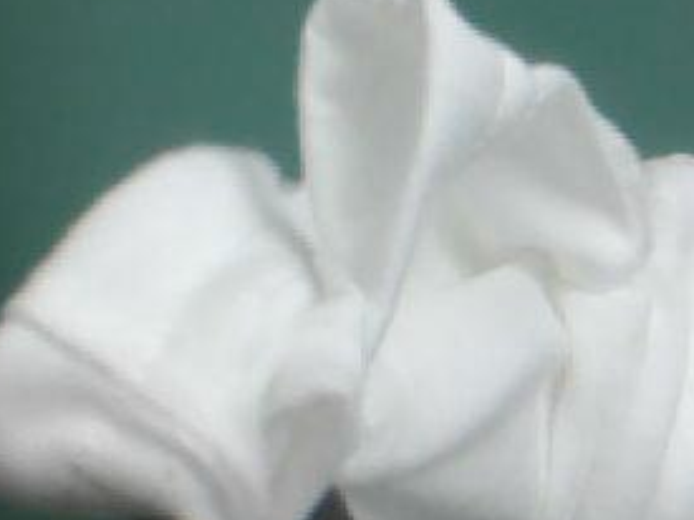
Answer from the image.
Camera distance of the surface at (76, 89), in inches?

18.7 in

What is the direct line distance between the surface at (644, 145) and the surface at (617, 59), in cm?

3.9 cm

